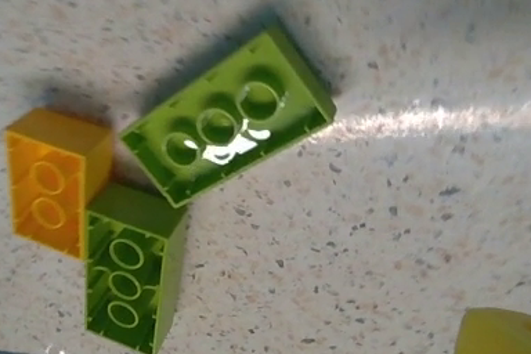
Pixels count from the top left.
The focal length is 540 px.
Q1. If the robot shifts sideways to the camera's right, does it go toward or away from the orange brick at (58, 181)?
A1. Away from.

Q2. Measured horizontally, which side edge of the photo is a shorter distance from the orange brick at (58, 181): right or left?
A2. Left.

